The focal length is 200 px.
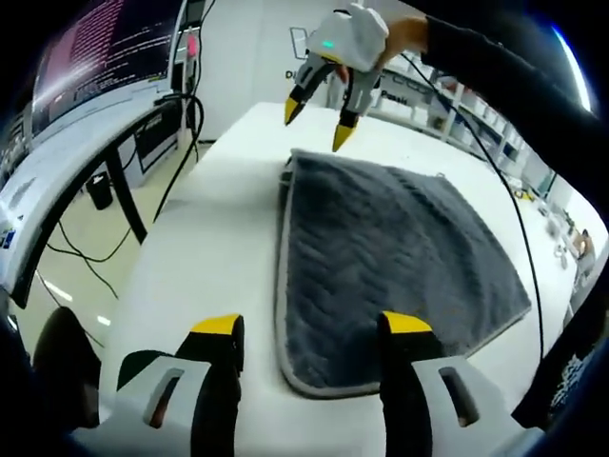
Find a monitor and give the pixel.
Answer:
(95, 48)

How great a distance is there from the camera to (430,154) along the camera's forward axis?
60.7 cm

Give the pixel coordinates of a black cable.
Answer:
(519, 215)

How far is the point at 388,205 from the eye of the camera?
0.255m

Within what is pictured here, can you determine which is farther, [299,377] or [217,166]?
[217,166]

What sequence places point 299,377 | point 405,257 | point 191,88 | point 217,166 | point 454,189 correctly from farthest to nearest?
point 191,88, point 454,189, point 217,166, point 405,257, point 299,377

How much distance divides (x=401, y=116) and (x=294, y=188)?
2.675 m

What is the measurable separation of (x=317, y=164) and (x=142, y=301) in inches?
11.18

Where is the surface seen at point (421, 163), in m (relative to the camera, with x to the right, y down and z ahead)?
(0.315, -0.179, 0.481)

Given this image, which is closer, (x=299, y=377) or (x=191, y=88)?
(x=299, y=377)

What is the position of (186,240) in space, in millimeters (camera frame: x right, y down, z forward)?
(-118, 12, 171)

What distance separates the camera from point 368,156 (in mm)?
417

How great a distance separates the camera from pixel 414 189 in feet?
0.997

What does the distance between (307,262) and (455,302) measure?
15.4 centimetres

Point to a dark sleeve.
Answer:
(495, 67)

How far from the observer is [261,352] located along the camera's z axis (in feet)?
0.370

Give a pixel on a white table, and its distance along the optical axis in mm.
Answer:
(209,257), 163 mm

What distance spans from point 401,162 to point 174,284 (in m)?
0.502

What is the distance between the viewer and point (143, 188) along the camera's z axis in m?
1.419

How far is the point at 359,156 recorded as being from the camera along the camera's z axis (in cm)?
40.8

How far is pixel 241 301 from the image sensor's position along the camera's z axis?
0.457 feet

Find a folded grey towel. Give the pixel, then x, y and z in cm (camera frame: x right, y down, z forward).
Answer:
(400, 257), at (9.2, 3.0, 18.8)
